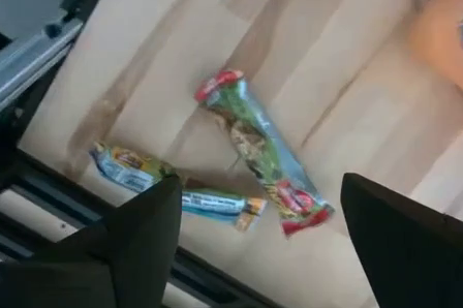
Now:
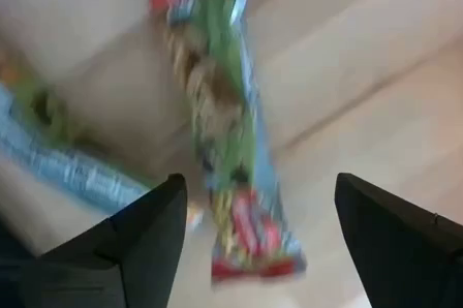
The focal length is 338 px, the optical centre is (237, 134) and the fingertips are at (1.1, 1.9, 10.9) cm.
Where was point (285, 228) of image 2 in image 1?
[317, 192]
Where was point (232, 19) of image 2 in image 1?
[241, 94]
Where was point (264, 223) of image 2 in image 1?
[299, 195]
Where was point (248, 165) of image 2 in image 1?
[278, 167]
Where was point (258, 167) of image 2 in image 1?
[285, 165]
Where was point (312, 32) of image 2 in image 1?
[290, 76]
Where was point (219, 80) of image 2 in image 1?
[246, 127]
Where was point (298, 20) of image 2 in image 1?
[279, 73]
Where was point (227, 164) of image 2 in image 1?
[268, 171]
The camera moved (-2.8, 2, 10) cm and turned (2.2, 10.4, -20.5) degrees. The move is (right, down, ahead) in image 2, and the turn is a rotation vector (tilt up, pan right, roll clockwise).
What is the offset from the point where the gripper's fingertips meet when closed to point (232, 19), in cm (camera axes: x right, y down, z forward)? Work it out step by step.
Match in image 1: (241, 94)
Lens distortion: small
With the camera's turn undone = (241, 94) rotated by (-2.2, -10.4, 20.5) degrees = (192, 100)
Parallax in y = 100 - 19 = 81 px
Pixels from centre = 100 - 134 = -34 px
Depth = (focal length * move down - pixels from centre * move ahead) / parallax = (338 * 2 - (-34) * 10) / 81 = (676 - (-340)) / 81 = 1016 / 81 = 12.5 cm
Right of the camera = (x - centre x) * depth / focal length = (232 - 237) * 12.5 / 338 = -0.2 cm
Down from the camera = (y - centre y) * depth / focal length = (19 - 134) * 12.5 / 338 = -4.3 cm
Offset = (right, down, depth) - fingertips = (-0.2, -4.3, 12.5) - (1.1, 1.9, 10.9) = (-1.3, -6.2, 1.6) cm
Would the fingertips close on that exact spot? no
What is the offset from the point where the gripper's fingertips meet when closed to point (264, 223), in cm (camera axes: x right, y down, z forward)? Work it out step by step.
Match in image 1: (299, 195)
Lens distortion: small
With the camera's turn undone = (299, 195) rotated by (-2.2, -10.4, 20.5) degrees = (211, 215)
Parallax in x = 211 - 264 = -53 px
Pixels from centre = 211 - 237 = -26 px
Depth = (focal length * move right - pixels from centre * move ahead) / parallax = (338 * (-2.8) - (-26) * 10) / (-53) = (-946.4 - (-260)) / (-53) = -686.4 / (-53) = 13.0 cm
Right of the camera = (x - centre x) * depth / focal length = (264 - 237) * 13.0 / 338 = 1.0 cm
Down from the camera = (y - centre y) * depth / focal length = (223 - 134) * 13.0 / 338 = 3.4 cm
Offset = (right, down, depth) - fingertips = (1.0, 3.4, 13.0) - (1.1, 1.9, 10.9) = (-0.1, 1.5, 2.1) cm
Would the fingertips close on that exact spot? no
